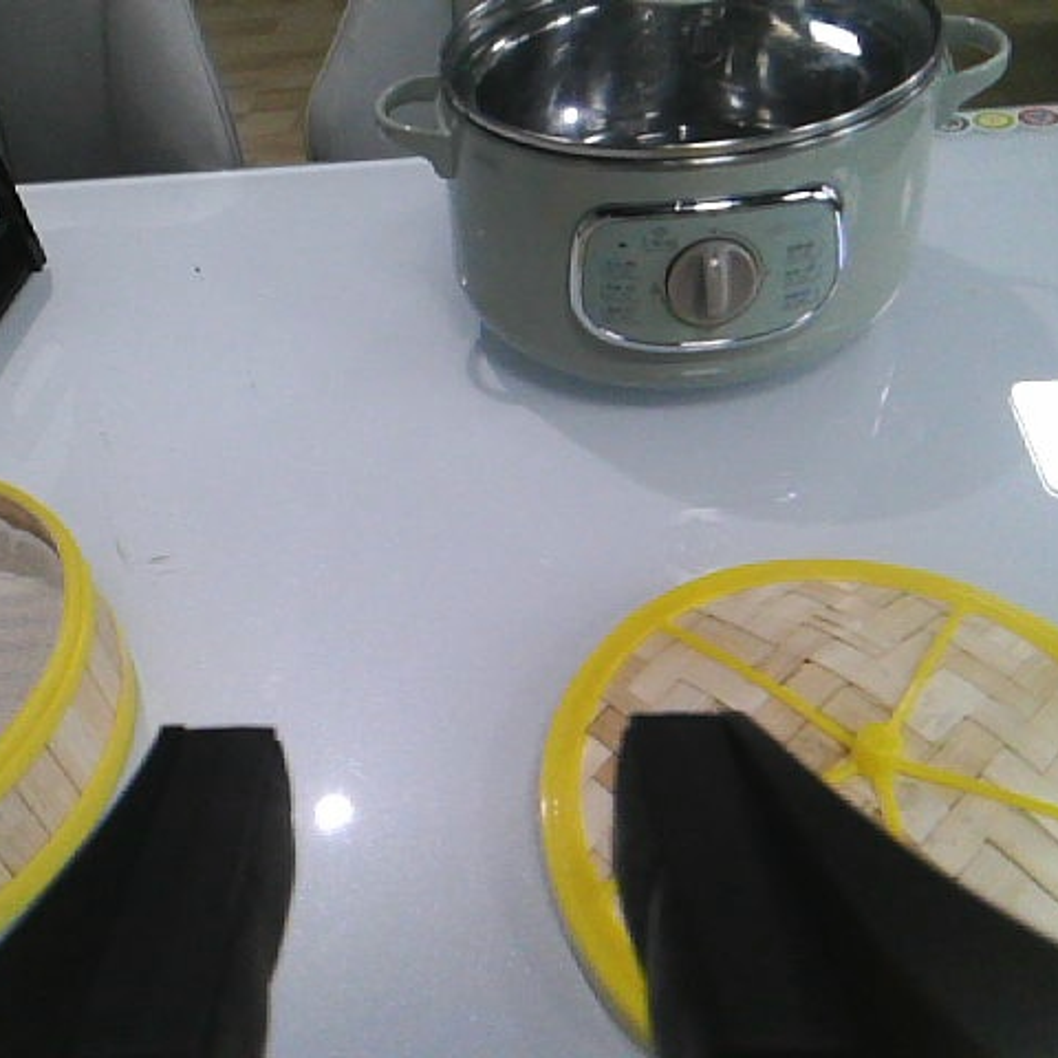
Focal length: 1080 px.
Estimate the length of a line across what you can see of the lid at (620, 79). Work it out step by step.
Physical span ≈ 22.2 cm
Endpoints: (444, 79), (929, 79)
Span in pixels = 929 − 444 = 485 px
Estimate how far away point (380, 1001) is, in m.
0.364
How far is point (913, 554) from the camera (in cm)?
47.5
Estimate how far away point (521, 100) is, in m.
0.593
